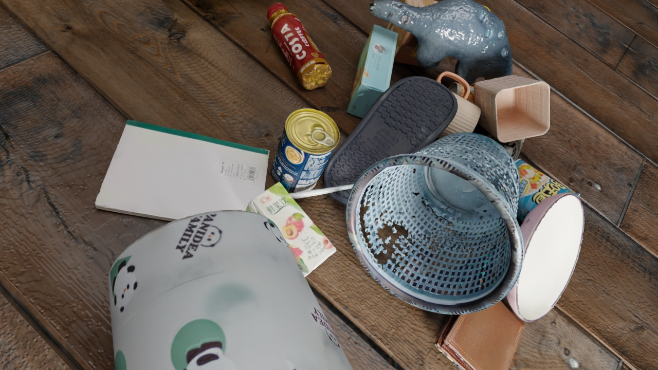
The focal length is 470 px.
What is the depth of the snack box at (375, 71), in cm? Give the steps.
Opposite edges: (384, 28), (363, 117)
Actual size: about 16.4 cm
Size in pixels = sqrt((384 - 363)^2 + (117 - 28)^2) = 91 px
Distance = focal length * actual size / size in pixels = 470 * 16.4 / 91 = 84.7 cm
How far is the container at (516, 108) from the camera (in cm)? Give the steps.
Opposite edges: (474, 103), (550, 103)
Actual size: about 13.0 cm
Size in pixels = 550 - 474 = 76 px
Distance = focal length * actual size / size in pixels = 470 * 13.0 / 76 = 80.4 cm
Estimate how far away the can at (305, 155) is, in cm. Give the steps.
Opposite edges: (323, 112), (283, 186)
Actual size: about 12.1 cm
Size in pixels = sqrt((323 - 283)^2 + (186 - 112)^2) = 84 px
Distance = focal length * actual size / size in pixels = 470 * 12.1 / 84 = 67.7 cm
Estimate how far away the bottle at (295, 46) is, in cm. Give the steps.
Opposite edges: (272, 4), (322, 86)
Actual size: about 17.1 cm
Size in pixels = sqrt((322 - 272)^2 + (86 - 4)^2) = 96 px
Distance = focal length * actual size / size in pixels = 470 * 17.1 / 96 = 83.7 cm
